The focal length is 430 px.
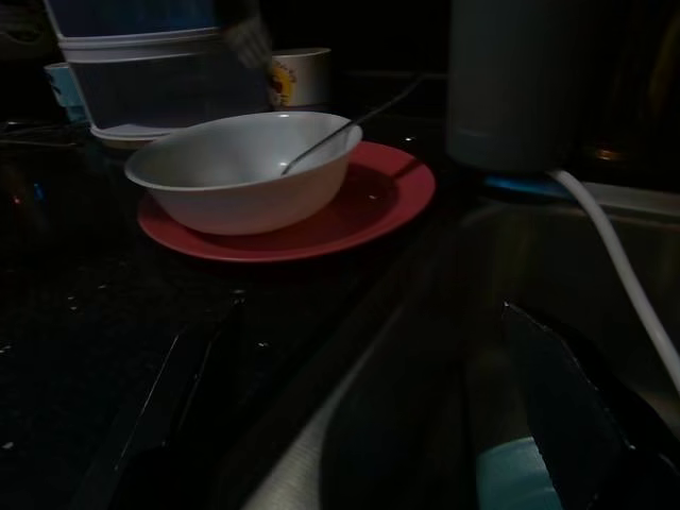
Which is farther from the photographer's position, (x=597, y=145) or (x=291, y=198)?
(x=597, y=145)

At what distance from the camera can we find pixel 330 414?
214 millimetres

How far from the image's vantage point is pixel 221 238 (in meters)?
0.28

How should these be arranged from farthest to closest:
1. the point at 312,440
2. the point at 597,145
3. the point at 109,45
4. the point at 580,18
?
the point at 109,45 → the point at 597,145 → the point at 580,18 → the point at 312,440

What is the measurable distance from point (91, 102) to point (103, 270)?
0.34 m

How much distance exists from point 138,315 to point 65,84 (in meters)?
0.54

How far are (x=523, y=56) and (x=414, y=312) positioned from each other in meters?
0.21

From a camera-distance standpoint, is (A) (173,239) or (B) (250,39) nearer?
(A) (173,239)

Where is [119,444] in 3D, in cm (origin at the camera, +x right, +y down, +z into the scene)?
(-3.3, 2.9, 6.4)

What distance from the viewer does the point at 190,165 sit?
1.116ft

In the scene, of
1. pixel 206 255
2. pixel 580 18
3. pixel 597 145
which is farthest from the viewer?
pixel 597 145

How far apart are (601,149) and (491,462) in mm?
281

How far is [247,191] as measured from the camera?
241 mm

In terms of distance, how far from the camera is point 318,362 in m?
0.21

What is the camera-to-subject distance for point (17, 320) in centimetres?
22.8

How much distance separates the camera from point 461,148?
0.38 m

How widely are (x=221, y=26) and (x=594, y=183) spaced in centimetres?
41.1

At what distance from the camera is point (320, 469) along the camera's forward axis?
0.19 metres

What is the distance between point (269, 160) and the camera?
1.174 feet

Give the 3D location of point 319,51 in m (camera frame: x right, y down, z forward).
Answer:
(-0.025, -0.238, 0.514)

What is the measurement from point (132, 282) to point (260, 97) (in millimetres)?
364

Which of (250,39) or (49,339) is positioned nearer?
(49,339)

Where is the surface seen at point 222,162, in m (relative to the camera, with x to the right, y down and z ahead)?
(-0.097, -0.073, 0.355)
